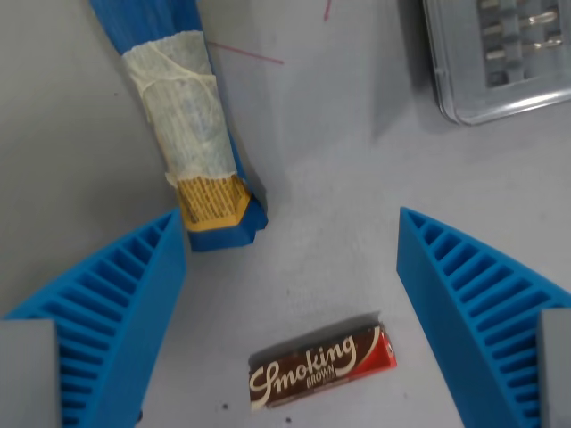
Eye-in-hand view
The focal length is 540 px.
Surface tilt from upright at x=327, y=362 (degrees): 25
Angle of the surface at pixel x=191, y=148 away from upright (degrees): 83
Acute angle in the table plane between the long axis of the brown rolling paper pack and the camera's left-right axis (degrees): 18
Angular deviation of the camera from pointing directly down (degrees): 22
